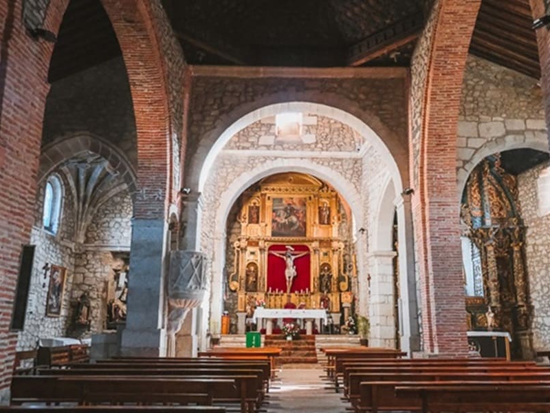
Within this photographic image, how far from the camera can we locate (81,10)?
951cm

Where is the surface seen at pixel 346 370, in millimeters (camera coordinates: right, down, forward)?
(1014, 2335, 7337)

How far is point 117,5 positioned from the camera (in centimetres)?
832

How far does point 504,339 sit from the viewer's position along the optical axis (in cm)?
1376

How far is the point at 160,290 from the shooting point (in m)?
9.82

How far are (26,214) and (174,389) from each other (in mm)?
2282

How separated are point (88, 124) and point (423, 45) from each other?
7.40 m

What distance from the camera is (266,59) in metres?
12.3

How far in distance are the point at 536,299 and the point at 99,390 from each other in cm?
1395

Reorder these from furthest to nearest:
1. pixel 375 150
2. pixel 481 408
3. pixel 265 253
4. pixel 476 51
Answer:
pixel 265 253, pixel 375 150, pixel 476 51, pixel 481 408

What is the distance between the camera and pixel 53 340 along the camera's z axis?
14013 millimetres

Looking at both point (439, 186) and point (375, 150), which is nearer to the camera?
point (439, 186)

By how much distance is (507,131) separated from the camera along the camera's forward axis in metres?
11.3

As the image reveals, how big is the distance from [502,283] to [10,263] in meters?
14.6

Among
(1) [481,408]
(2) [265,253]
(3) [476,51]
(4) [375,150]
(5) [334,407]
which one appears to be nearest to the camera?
(1) [481,408]

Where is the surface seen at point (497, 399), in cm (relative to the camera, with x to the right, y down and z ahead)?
(188, 163, 433)

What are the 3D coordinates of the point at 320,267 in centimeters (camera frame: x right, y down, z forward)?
(196, 260, 2203)

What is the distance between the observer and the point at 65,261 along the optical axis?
644 inches

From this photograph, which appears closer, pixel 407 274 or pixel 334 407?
pixel 334 407

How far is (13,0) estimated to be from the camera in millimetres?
4854

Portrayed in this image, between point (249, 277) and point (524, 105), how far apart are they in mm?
13498

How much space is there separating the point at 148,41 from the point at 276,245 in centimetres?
1433

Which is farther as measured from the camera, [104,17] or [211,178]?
[211,178]
